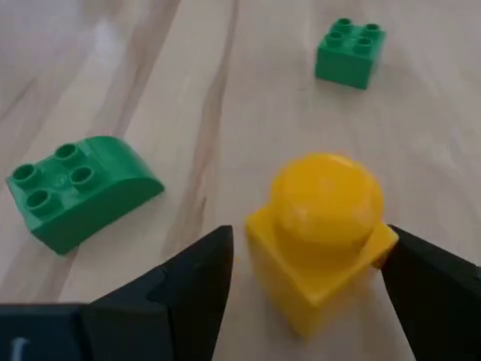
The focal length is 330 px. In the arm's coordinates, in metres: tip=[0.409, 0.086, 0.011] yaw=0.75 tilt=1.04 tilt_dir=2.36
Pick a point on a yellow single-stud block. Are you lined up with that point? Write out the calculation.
Yellow single-stud block: pixel (319, 235)
Where the gripper would land if lowered vertically: (304, 238)
Error right in the picture ≈ 0.001 m
Error up in the picture ≈ -0.019 m
Picture right, in the arm's axes = (cos(yaw), sin(yaw)) = (cos(0.75), sin(0.75)) = (0.732, 0.682)
Picture up, in the arm's axes = (-sin(yaw), cos(yaw)) = (-0.682, 0.732)
Move = error right * picture right + error up * picture up = 0.001 * (0.732, 0.682) + (-0.019) * (-0.682, 0.732) = (0.014, -0.013) m
Target = tip + move = (0.409, 0.086) + (0.014, -0.013) = (0.423, 0.073) m
Length of the move = sqrt(0.014^2 + (-0.013)^2) = 0.019 m
Lined up (within 0.02 m)? 0.019 < 0.02, so yes
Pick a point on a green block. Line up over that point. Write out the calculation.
Green block: pixel (83, 187)
Where the gripper would land if lowered vertically: (304, 238)
Error right in the picture ≈ -0.076 m
Error up in the picture ≈ 0.014 m
Picture right, in the arm's axes = (cos(yaw), sin(yaw)) = (cos(0.75), sin(0.75)) = (0.732, 0.682)
Picture up, in the arm's axes = (-sin(yaw), cos(yaw)) = (-0.682, 0.732)
Move = error right * picture right + error up * picture up = -0.076 * (0.732, 0.682) + 0.014 * (-0.682, 0.732) = (-0.065, -0.042) m
Target = tip + move = (0.409, 0.086) + (-0.065, -0.042) = (0.344, 0.044) m
Length of the move = sqrt((-0.065)^2 + (-0.042)^2) = 0.077 m
Already lined up (within 0.02 m)? 0.077 >= 0.02, so no
